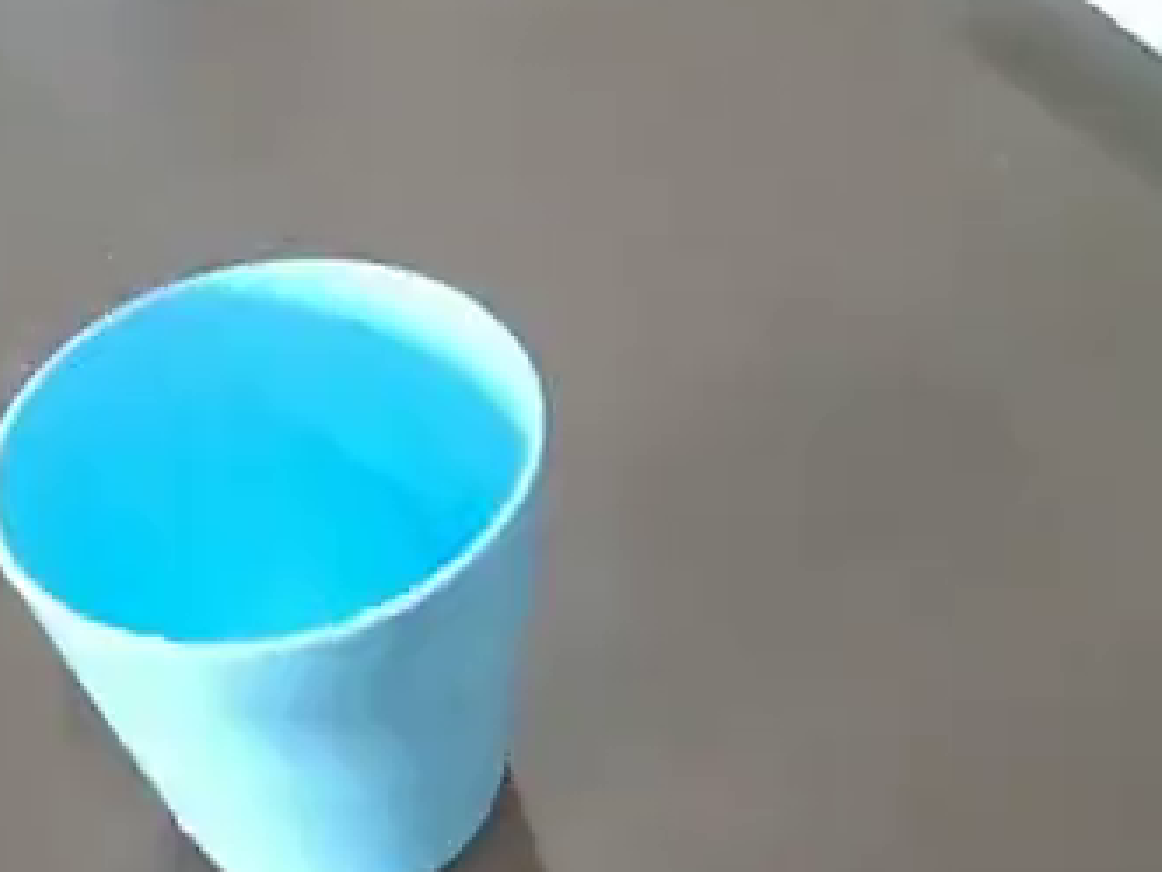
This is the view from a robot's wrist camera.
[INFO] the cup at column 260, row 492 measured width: 7.3 cm
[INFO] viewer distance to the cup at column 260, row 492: 23.0 cm
